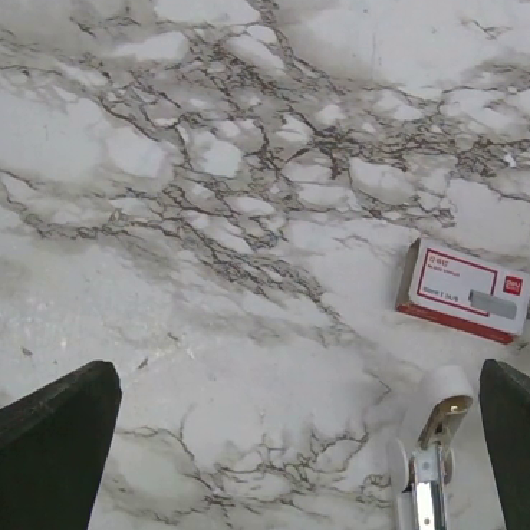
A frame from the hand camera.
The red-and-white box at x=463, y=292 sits 0.335 m from the camera.
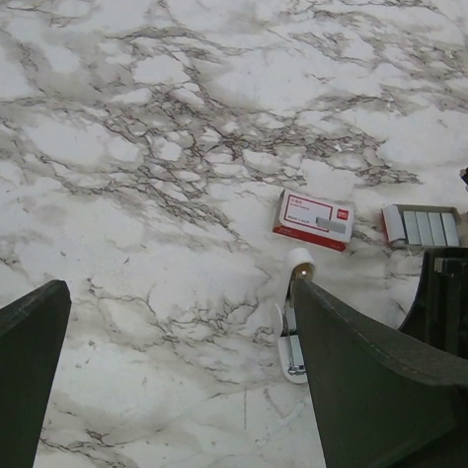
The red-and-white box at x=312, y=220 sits 0.388 m from the camera.
